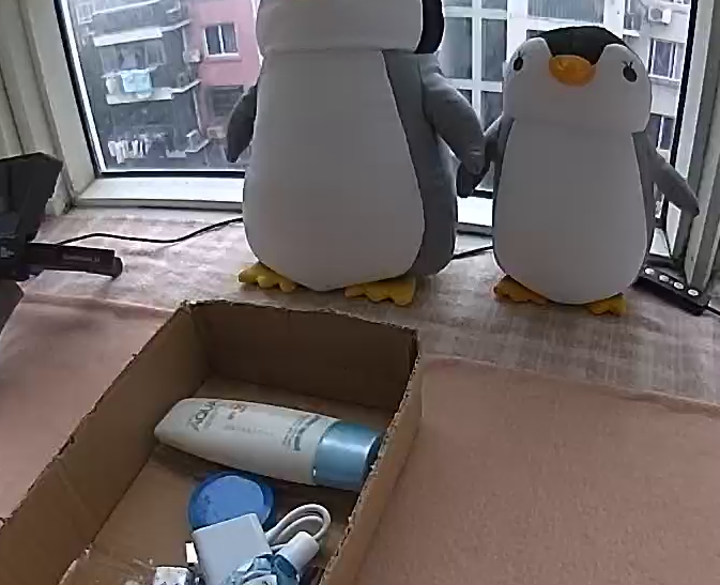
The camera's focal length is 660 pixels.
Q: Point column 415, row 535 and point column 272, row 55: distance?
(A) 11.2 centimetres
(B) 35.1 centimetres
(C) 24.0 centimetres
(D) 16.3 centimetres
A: (B) 35.1 centimetres
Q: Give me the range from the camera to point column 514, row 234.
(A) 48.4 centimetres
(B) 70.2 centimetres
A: (A) 48.4 centimetres
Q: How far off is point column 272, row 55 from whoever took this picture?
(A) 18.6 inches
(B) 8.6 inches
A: (A) 18.6 inches
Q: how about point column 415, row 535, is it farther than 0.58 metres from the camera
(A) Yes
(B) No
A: (B) No
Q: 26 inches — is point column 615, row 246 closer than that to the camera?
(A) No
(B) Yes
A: (B) Yes
